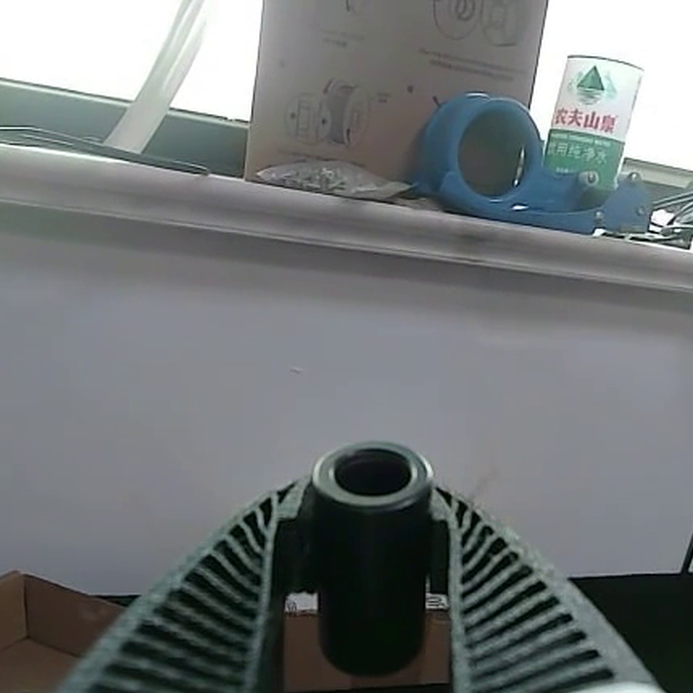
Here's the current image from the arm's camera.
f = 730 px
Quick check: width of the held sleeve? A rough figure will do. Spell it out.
two centimetres
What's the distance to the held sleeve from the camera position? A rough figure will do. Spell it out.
twelve centimetres
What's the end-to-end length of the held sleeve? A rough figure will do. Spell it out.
four centimetres
